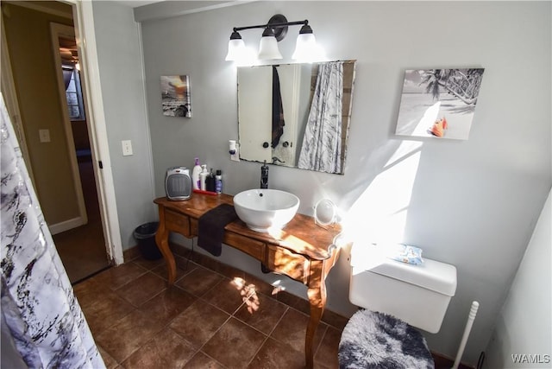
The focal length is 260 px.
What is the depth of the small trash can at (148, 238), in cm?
244.7
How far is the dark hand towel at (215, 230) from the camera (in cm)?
161.1
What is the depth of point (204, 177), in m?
2.107
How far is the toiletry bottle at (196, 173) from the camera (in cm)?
210.0
